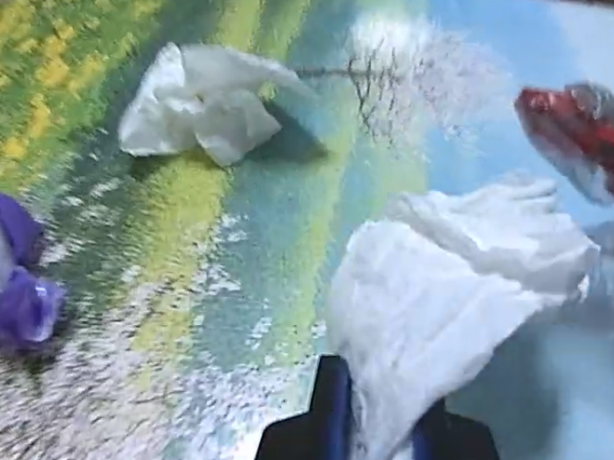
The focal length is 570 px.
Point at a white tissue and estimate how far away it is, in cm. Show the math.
Location: (197, 92)
Opposite edges: (206, 152), (219, 45)
Apparent size = sqrt((219 - 206)**2 + (152 - 45)**2) = 108 px
Real size ~ 4.5 cm
Distance from the camera = focal length * real size / apparent size = 570 * 4.5 / 108 = 23.8 cm
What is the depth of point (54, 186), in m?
0.227
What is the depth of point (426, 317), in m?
0.114
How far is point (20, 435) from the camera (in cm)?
14.9
